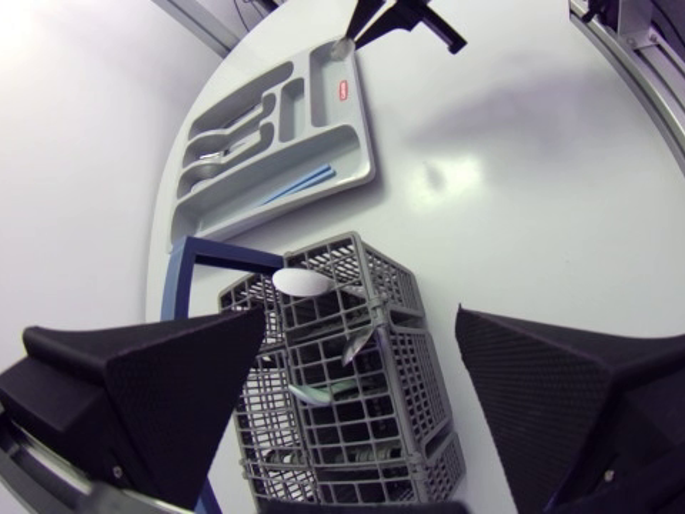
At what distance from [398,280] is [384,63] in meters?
0.328

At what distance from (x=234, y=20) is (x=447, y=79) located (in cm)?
119.9

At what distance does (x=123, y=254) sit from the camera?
590 mm

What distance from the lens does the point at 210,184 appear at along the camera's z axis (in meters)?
0.451

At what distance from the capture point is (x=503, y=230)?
0.275m

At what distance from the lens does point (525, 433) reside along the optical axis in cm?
6.0

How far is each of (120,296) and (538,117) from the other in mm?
767

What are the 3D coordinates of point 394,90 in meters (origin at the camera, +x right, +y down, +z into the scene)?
(0.067, -0.219, 0.383)

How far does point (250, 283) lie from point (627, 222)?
0.342 metres

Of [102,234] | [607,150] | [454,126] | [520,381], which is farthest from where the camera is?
[102,234]

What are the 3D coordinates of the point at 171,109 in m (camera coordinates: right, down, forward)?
(-0.516, -0.425, 0.793)

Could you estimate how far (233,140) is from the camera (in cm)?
53.2

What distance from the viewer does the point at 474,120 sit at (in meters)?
0.314

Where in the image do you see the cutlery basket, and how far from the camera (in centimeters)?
(398, 379), 18.1 centimeters

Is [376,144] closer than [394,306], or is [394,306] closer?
[394,306]

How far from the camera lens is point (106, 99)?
587 mm

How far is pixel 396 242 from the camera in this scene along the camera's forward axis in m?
0.332

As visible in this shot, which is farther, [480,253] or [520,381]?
[480,253]
